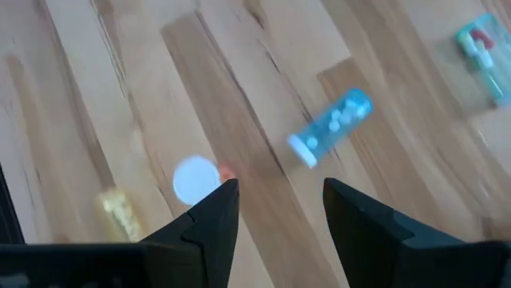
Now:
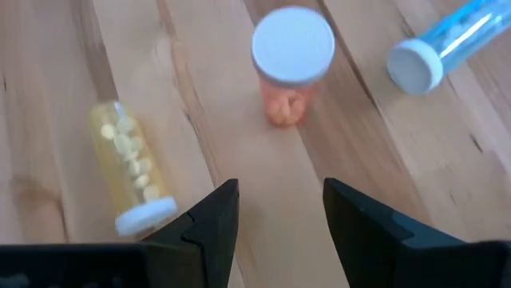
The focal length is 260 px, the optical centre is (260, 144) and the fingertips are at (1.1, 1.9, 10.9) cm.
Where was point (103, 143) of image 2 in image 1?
[107, 215]
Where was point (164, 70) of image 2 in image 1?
[140, 156]
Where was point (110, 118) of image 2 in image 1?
[109, 197]
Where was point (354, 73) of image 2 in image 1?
[270, 151]
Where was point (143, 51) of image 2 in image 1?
[125, 143]
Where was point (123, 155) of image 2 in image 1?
[120, 221]
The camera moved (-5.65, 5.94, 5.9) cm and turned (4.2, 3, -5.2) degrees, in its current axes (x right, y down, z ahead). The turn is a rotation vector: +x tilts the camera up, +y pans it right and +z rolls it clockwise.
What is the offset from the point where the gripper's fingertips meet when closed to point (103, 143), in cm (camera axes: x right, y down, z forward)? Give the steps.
Same point in image 1: (107, 215)
Lens distortion: small
Without the rotation = (107, 215) rotated by (-4.2, -3, 5.2) degrees = (77, 223)
Parallax in y = 223 - 143 = 80 px
Pixels from centre = 223 - 144 = 79 px
Depth = (focal length × move down - pixels from centre × move ahead) / parallax = (260 × 5.94 - 79 × 5.9) / 80 = (1544.4 - 466.1) / 80 = 1078.3 / 80 = 13.5 cm
Right of the camera = (x - centre x) × depth / focal length = (103 - 260) × 13.5 / 260 = -8.2 cm
Down from the camera = (y - centre y) × depth / focal length = (143 - 144) × 13.5 / 260 = -0.1 cm
Offset = (right, down, depth) - fingertips = (-8.2, -0.1, 13.5) - (1.1, 1.9, 10.9) = (-9.3, -2.0, 2.6) cm
Between the fingers? no
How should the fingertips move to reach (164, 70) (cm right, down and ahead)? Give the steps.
Same point in image 1: (140, 156)
Lens distortion: small
Without the rotation = (140, 156) rotated by (-4.2, -3, 5.2) degrees = (121, 164)
Parallax in y = 164 - 70 = 94 px
Pixels from centre = 164 - 144 = 20 px
Depth = (focal length × move down - pixels from centre × move ahead) / parallax = (260 × 5.94 - 20 × 5.9) / 94 = (1544.4 - 118) / 94 = 1426.4 / 94 = 15.2 cm
Right of the camera = (x - centre x) × depth / focal length = (164 - 260) × 15.2 / 260 = -5.6 cm
Down from the camera = (y - centre y) × depth / focal length = (70 - 144) × 15.2 / 260 = -4.3 cm
Offset = (right, down, depth) - fingertips = (-5.6, -4.3, 15.2) - (1.1, 1.9, 10.9) = (-6.7, -6.2, 4.3) cm
Between the fingers? no
